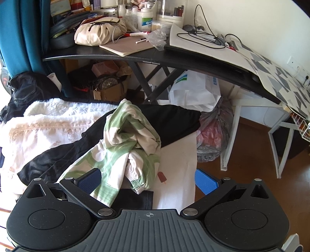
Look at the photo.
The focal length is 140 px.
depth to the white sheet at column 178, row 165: 47.4 cm
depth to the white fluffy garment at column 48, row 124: 43.6 cm
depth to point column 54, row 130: 44.0 cm
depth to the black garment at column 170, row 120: 55.5 cm
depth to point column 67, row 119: 47.6 cm
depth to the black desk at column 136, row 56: 45.7 cm
